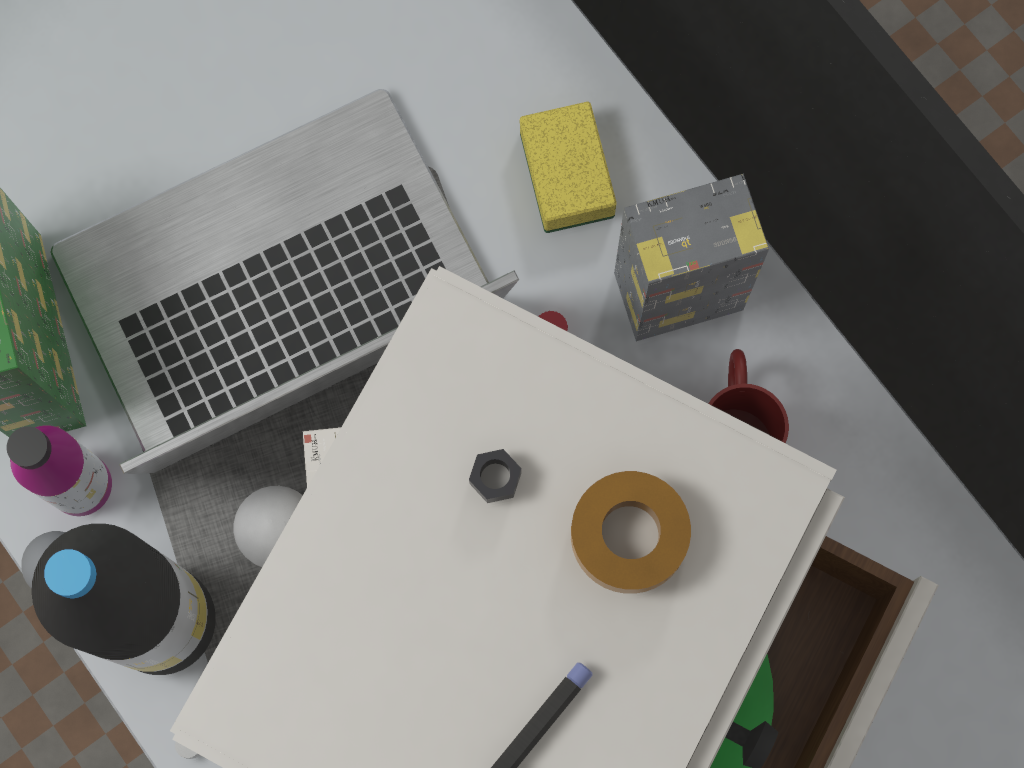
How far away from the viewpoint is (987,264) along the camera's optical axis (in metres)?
1.49

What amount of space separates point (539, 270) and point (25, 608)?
45.50 inches

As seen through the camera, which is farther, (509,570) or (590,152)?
(590,152)

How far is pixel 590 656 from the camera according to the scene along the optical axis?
1.01m

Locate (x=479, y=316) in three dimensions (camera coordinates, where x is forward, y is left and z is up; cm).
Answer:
(105.1, 1.8, 3.8)

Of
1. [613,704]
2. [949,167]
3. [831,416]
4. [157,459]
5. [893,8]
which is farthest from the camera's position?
[893,8]

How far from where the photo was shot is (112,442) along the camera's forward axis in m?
1.53

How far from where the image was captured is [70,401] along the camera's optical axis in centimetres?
149.7

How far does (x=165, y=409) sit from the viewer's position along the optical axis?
152.4 cm

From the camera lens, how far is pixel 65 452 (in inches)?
55.09

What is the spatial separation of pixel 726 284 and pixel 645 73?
57.1 cm

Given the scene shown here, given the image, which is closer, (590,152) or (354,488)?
(354,488)

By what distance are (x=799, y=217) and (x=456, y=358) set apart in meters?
0.85

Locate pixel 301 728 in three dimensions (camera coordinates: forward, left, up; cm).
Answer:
(100.0, 11.4, -18.6)

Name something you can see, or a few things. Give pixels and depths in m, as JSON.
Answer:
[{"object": "bottle", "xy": [122, 600], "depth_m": 1.240}]

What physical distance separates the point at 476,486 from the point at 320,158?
627 mm

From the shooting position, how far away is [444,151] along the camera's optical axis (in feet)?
5.21

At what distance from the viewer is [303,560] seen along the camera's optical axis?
102.1 centimetres
